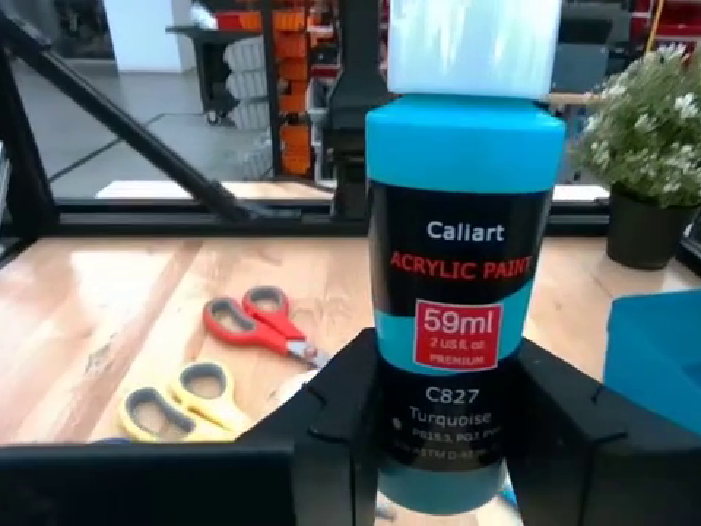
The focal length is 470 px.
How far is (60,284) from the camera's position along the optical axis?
473mm

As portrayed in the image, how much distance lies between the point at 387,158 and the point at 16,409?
0.363 meters

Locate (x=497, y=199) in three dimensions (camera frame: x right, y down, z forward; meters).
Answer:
(0.022, -0.009, 0.068)

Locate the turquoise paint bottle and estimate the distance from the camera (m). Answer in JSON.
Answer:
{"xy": [463, 278], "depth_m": 0.073}

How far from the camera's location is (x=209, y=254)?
0.523m

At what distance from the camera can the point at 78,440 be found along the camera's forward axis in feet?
1.008

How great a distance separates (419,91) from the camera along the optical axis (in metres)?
0.071

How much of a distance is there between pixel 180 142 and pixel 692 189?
128.56 inches

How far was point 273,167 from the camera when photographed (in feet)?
8.750

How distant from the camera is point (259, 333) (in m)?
0.386

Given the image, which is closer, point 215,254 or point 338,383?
point 338,383

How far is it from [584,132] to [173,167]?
42.7 cm

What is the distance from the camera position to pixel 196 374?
1.148ft

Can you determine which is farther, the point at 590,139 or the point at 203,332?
the point at 590,139

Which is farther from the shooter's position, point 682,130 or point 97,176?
point 97,176

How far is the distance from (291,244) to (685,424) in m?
0.404

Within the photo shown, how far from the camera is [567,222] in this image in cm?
55.1

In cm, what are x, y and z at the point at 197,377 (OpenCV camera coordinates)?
(-10.9, 8.3, 35.0)
